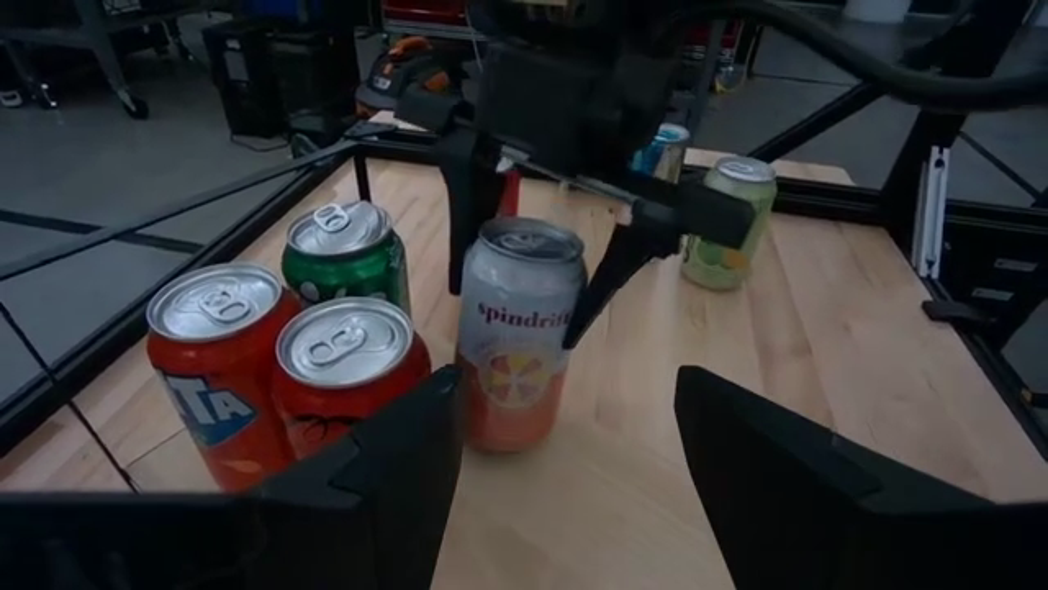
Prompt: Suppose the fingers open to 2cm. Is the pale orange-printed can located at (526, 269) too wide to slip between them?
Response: Yep

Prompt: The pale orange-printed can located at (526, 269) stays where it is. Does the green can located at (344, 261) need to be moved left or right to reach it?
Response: right

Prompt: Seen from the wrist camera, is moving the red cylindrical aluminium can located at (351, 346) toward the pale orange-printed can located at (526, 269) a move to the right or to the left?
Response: right

